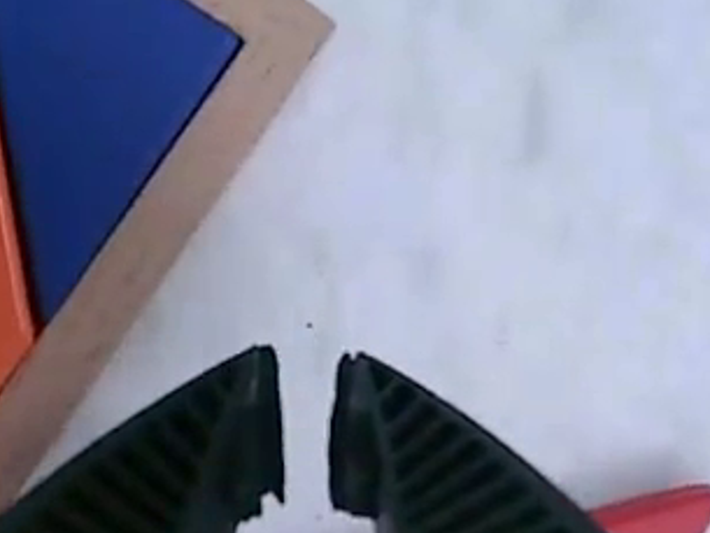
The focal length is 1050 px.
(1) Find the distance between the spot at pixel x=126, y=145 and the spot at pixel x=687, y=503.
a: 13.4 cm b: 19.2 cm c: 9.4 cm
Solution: c
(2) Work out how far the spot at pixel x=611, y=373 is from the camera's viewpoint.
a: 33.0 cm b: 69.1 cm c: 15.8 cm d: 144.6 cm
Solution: c
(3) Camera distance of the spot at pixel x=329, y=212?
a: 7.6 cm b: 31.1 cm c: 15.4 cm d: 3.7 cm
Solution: c
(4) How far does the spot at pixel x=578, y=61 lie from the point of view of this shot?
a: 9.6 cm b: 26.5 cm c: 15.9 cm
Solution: c
